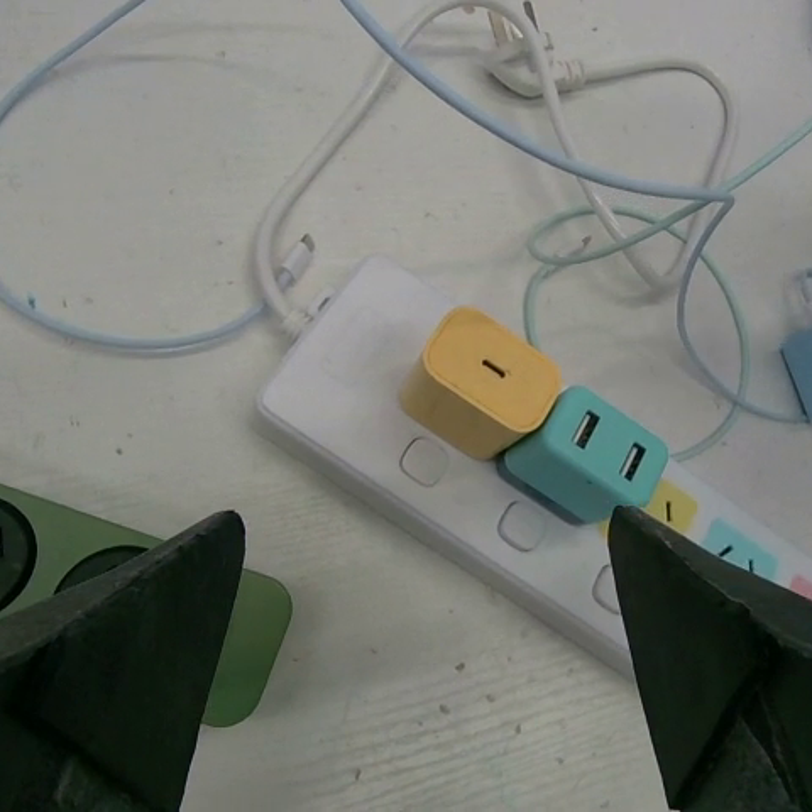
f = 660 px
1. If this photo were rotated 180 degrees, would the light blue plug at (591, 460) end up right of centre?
No.
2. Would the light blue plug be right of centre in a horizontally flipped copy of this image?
No.
